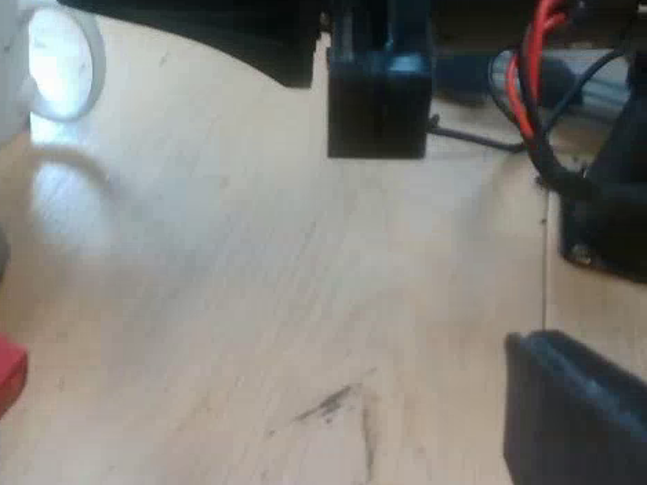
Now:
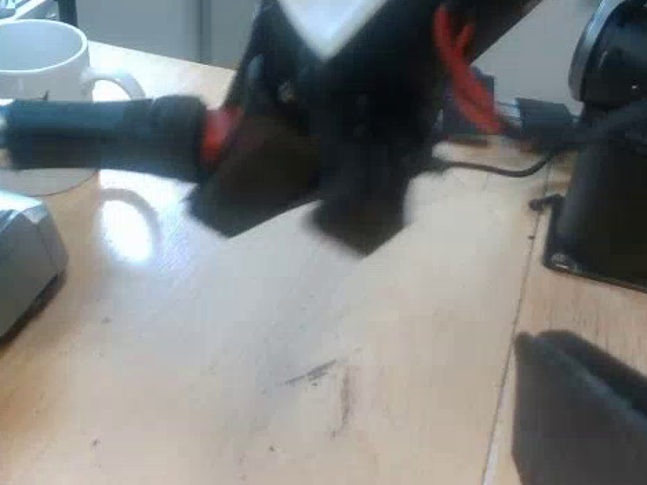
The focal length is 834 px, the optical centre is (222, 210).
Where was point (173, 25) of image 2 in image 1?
out of view
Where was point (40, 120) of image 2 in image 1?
moved
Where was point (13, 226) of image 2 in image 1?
out of view
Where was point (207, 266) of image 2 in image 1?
[181, 257]
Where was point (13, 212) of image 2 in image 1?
out of view
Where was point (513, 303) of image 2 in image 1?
[538, 308]
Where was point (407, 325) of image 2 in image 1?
[426, 337]
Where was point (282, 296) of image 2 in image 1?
[276, 299]
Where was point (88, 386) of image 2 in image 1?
[49, 430]
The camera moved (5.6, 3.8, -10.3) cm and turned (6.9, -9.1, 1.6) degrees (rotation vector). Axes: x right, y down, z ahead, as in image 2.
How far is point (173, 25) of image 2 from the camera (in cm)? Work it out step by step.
Same point in image 1: out of view, so can't triangulate
Estimated depth ≈ 148.3 cm
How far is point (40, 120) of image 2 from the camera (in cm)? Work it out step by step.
Same point in image 1: it moved, so can't triangulate
Estimated depth ≈ 30.8 cm
